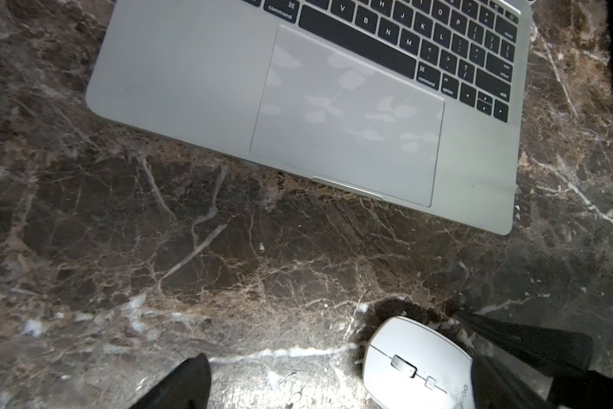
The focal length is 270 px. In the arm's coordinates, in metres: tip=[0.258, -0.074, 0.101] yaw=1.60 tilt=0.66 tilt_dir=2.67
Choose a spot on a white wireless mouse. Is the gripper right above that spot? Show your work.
White wireless mouse: pixel (417, 366)
Spot straight below the gripper: (292, 312)
Gap right in the picture ≈ 0.076 m
Gap up in the picture ≈ -0.034 m
Picture right, in the arm's axes = (cos(yaw), sin(yaw)) = (cos(1.60), sin(1.60)) = (-0.029, 1.000)
Picture up, in the arm's axes = (-sin(yaw), cos(yaw)) = (-1.000, -0.029)
Move = gap right × picture right + gap up × picture up = 0.076 × (-0.029, 1.000) + (-0.034) × (-1.000, -0.029) = (0.032, 0.077) m
Goal = tip + move = (0.258, -0.074) + (0.032, 0.077) = (0.290, 0.003) m
Distance to move = √(0.032² + 0.077²) = 0.083 m
Lined up (within 0.02 m)? 0.083 ≥ 0.02, so no
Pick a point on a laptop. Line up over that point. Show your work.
Laptop: pixel (355, 84)
Spot straight below the gripper: (292, 312)
Gap right in the picture ≈ 0.041 m
Gap up in the picture ≈ 0.147 m
Picture right, in the arm's axes = (cos(yaw), sin(yaw)) = (cos(1.60), sin(1.60)) = (-0.029, 1.000)
Picture up, in the arm's axes = (-sin(yaw), cos(yaw)) = (-1.000, -0.029)
Move = gap right × picture right + gap up × picture up = 0.041 × (-0.029, 1.000) + 0.147 × (-1.000, -0.029) = (-0.148, 0.037) m
Goal = tip + move = (0.258, -0.074) + (-0.148, 0.037) = (0.110, -0.037) m
Distance to move = √((-0.148)² + 0.037²) = 0.153 m
Lined up before the move (within 0.02 m)? 0.153 ≥ 0.02, so no
